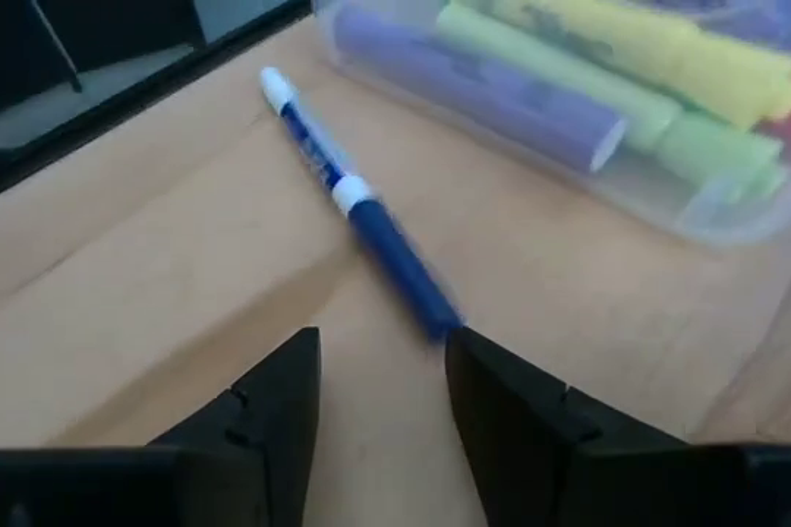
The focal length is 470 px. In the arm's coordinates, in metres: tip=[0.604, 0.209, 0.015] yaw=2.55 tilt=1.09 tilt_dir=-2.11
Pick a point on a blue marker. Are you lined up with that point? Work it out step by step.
Blue marker: at (361, 207)
Going straight down, the gripper lands at: (389, 363)
Error right in the image ≈ -0.005 m
Error up in the image ≈ 0.046 m
Image right, in the arm's axes = (cos(yaw), sin(yaw)) = (cos(2.55), sin(2.55)) = (-0.830, 0.558)
Image up, in the arm's axes = (-sin(yaw), cos(yaw)) = (-0.558, -0.830)
Move = error right × image right + error up × image up = -0.005 × (-0.830, 0.558) + 0.046 × (-0.558, -0.830) = (-0.022, -0.041) m
Goal = tip + move = (0.604, 0.209) + (-0.022, -0.041) = (0.582, 0.168) m
Length of the move = √((-0.022)² + (-0.041)²) = 0.047 m
Lined up (within 0.02 m)? 0.047 ≥ 0.02, so no
